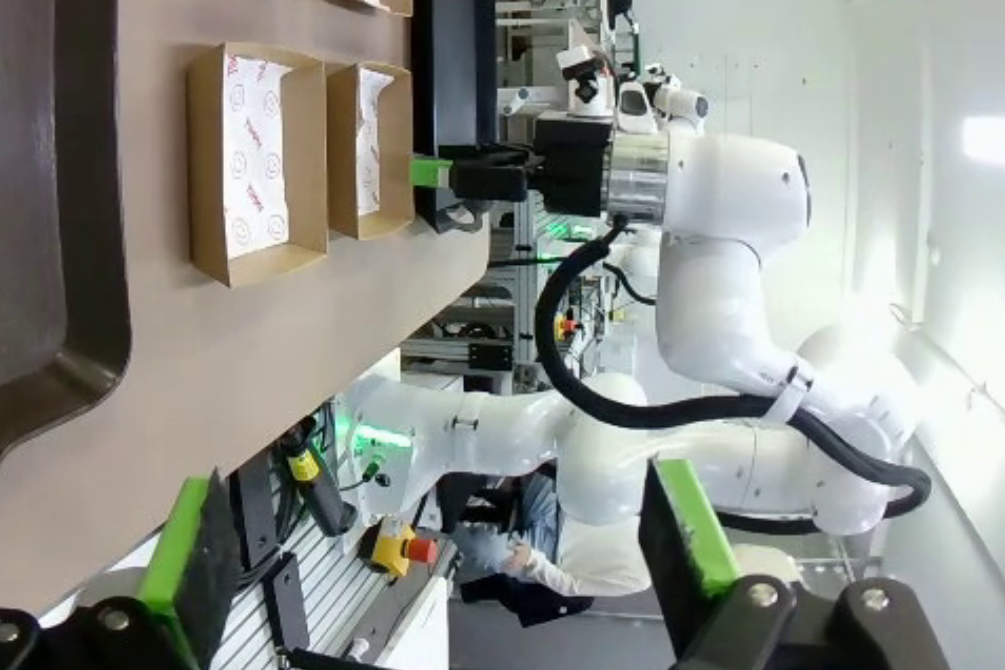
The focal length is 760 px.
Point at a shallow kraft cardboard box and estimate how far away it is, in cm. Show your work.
Position in the image: (302, 85)
Edge pixels: (255, 44), (259, 278)
Size in the image = sqrt((259 - 255)^2 + (278 - 44)^2) = 234 px
True size: about 15.5 cm
Depth = focal length * true size / size in the image = 760 * 15.5 / 234 = 50.3 cm
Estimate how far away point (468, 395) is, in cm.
104.9
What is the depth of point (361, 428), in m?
1.00
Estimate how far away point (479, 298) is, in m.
2.62
